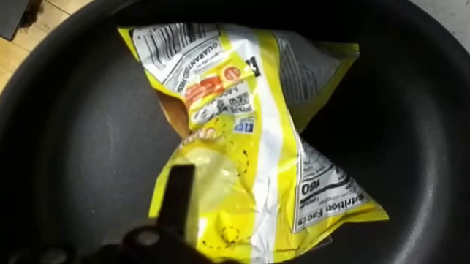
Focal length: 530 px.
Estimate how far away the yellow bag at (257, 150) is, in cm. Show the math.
Real size: about 11.3 cm
Endpoints: (237, 25), (276, 262)
Apparent size = sqrt((276 - 237)^2 + (262 - 25)^2) = 240 px
Distance from the camera = focal length * real size / apparent size = 530 * 11.3 / 240 = 25.0 cm
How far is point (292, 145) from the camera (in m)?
0.23
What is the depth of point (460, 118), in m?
0.29
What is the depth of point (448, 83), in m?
0.28
